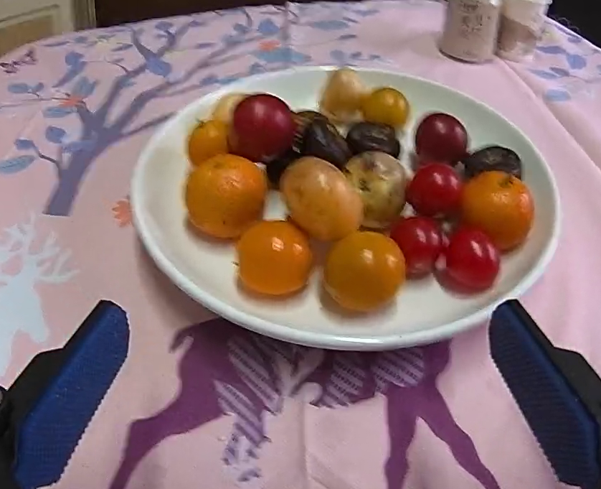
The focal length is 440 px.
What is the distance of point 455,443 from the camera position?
0.173m

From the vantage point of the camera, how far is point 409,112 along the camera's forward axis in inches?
12.12

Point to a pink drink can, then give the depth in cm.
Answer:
[470, 19], 41.3 cm

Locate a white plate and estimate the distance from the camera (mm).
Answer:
[171, 227], 242 mm

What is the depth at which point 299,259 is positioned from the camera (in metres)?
0.205

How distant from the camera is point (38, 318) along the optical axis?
8.48 inches

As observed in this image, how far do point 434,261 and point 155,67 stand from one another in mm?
373

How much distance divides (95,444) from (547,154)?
36.9 cm

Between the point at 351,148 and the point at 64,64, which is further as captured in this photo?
the point at 64,64

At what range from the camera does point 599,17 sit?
1.045 metres

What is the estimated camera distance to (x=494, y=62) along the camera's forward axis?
45.0 centimetres

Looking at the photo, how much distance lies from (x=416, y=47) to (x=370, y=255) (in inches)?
14.95

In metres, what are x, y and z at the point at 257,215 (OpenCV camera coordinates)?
(-0.024, -0.015, 0.239)

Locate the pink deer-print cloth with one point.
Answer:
(315, 464)

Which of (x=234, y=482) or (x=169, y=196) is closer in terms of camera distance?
(x=234, y=482)

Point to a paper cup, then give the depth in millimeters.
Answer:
[523, 21], 418 millimeters

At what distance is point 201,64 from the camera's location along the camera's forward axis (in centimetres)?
43.7

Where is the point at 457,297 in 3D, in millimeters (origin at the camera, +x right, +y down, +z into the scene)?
(79, 29, 214)

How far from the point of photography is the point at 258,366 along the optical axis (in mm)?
204

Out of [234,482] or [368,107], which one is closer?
[234,482]

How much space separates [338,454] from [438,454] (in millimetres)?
43
